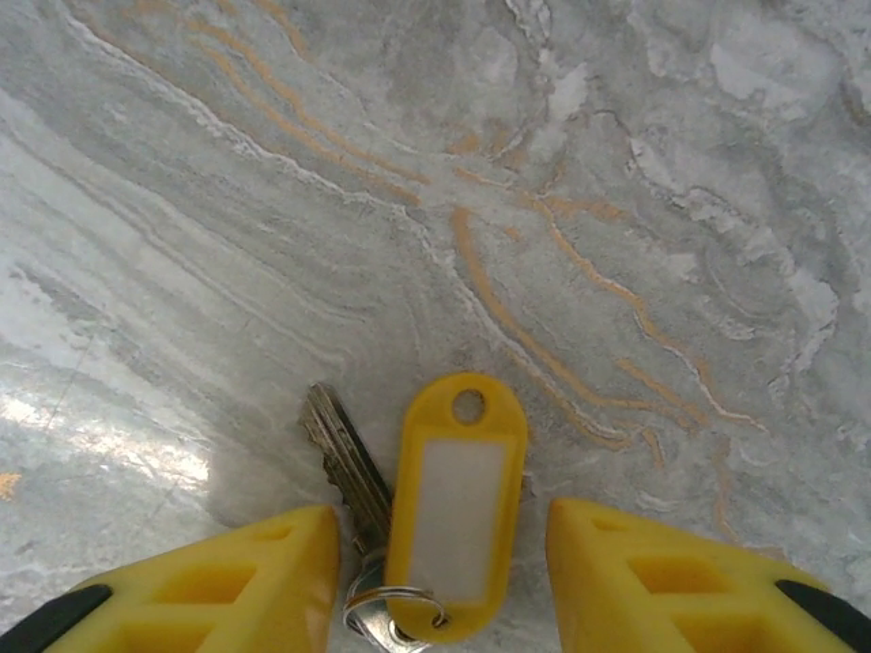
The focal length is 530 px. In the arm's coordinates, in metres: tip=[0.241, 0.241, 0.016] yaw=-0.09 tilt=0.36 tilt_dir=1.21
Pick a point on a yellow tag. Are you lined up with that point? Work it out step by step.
Yellow tag: at (457, 506)
Going straight down, the gripper lands at: (443, 528)
Error right in the image ≈ 0.003 m
Error up in the image ≈ 0.004 m
Image right, in the arm's axes = (cos(yaw), sin(yaw)) = (cos(-0.09), sin(-0.09)) = (0.996, -0.090)
Image up, in the arm's axes = (-sin(yaw), cos(yaw)) = (0.090, 0.996)
Move = error right * image right + error up * image up = 0.003 * (0.996, -0.090) + 0.004 * (0.090, 0.996) = (0.003, 0.004) m
Goal = tip + move = (0.241, 0.241) + (0.003, 0.004) = (0.244, 0.245) m
Length of the move = sqrt(0.003^2 + 0.004^2) = 0.005 m
Lined up (within 0.02 m)? 0.005 < 0.02, so yes
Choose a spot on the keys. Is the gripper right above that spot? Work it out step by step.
Keys: at (346, 460)
Going straight down, the gripper lands at: (443, 528)
Error right in the image ≈ -0.016 m
Error up in the image ≈ 0.013 m
Image right, in the arm's axes = (cos(yaw), sin(yaw)) = (cos(-0.09), sin(-0.09)) = (0.996, -0.090)
Image up, in the arm's axes = (-sin(yaw), cos(yaw)) = (0.090, 0.996)
Move = error right * image right + error up * image up = -0.016 * (0.996, -0.090) + 0.013 * (0.090, 0.996) = (-0.015, 0.014) m
Goal = tip + move = (0.241, 0.241) + (-0.015, 0.014) = (0.226, 0.255) m
Length of the move = sqrt((-0.015)^2 + 0.014^2) = 0.021 m
Lined up (within 0.02 m)? 0.021 >= 0.02, so no
